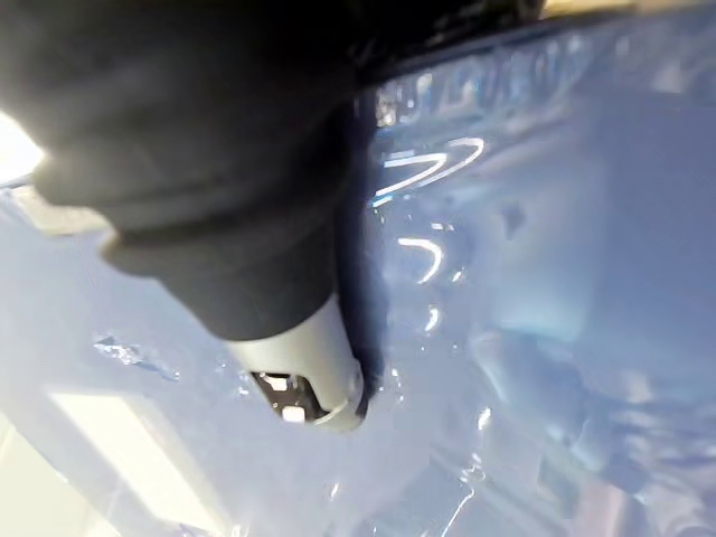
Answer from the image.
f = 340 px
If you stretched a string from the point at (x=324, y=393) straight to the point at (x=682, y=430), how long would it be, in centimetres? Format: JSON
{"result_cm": 10.8}
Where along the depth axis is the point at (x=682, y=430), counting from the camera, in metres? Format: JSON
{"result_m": 0.100}
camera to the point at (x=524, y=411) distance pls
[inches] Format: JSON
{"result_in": 4.5}
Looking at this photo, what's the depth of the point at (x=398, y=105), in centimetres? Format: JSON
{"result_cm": 6.8}
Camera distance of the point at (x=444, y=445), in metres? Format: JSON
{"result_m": 0.136}
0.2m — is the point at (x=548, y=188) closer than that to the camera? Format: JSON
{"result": true}
